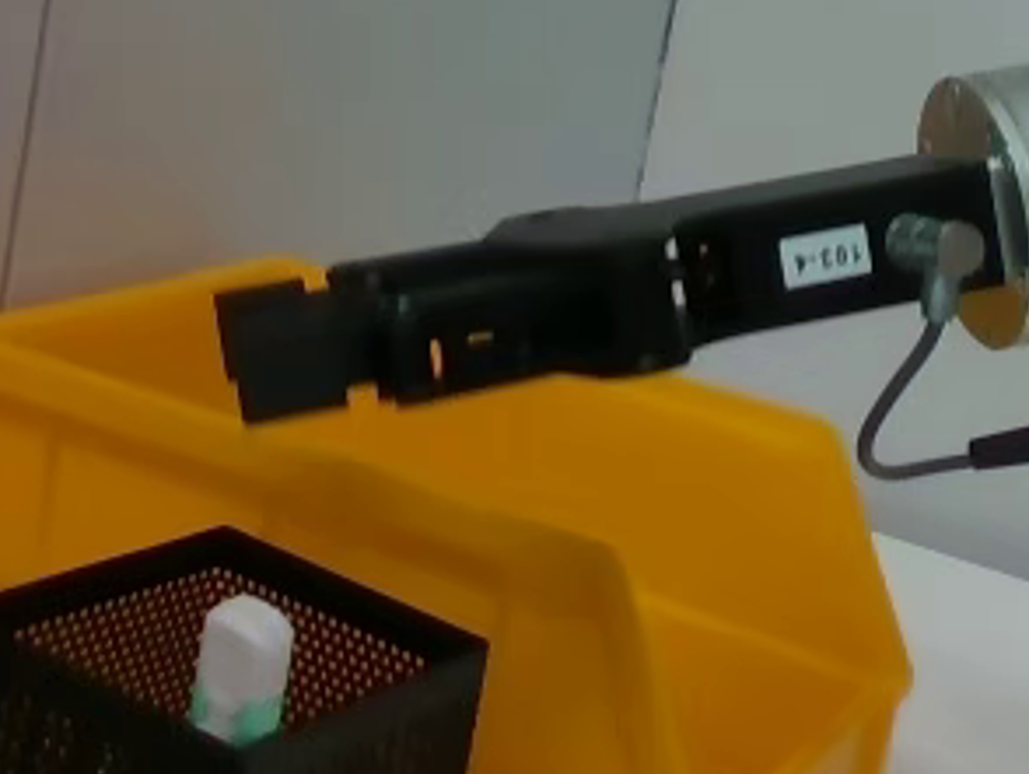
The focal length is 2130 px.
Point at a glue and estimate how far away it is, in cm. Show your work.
Location: (246, 660)
Opposite edges: (232, 744), (253, 595)
Span in pixels = √((253 - 232)² + (744 - 595)²) = 150 px
Real span ≈ 2.6 cm
Distance from the camera = focal length · real span / span in pixels = 2130 · 2.6 / 150 = 36.9 cm
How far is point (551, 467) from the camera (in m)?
0.60
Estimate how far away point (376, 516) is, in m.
0.47
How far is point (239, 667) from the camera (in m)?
0.36
